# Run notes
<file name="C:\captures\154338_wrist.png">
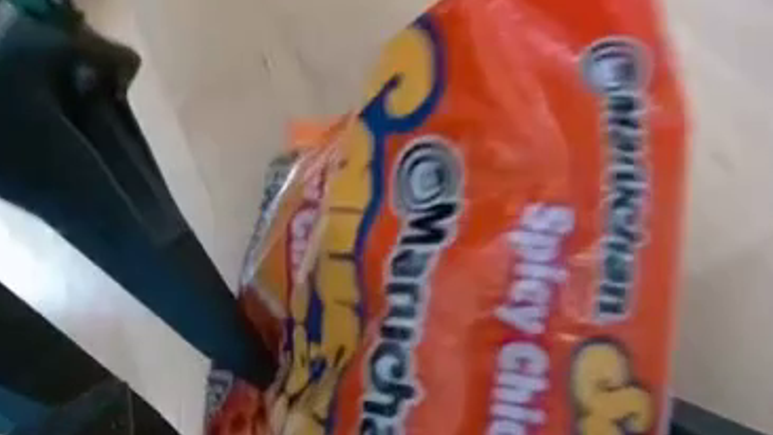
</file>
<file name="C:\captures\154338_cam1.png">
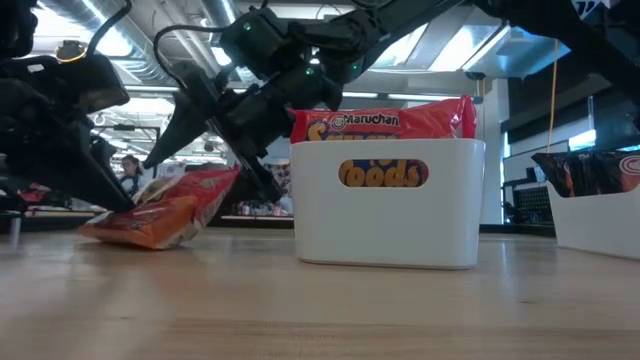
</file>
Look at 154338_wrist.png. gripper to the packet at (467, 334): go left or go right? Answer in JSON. {"value": "right"}
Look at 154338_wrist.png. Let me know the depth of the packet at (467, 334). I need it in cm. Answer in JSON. {"value_cm": 8.4}
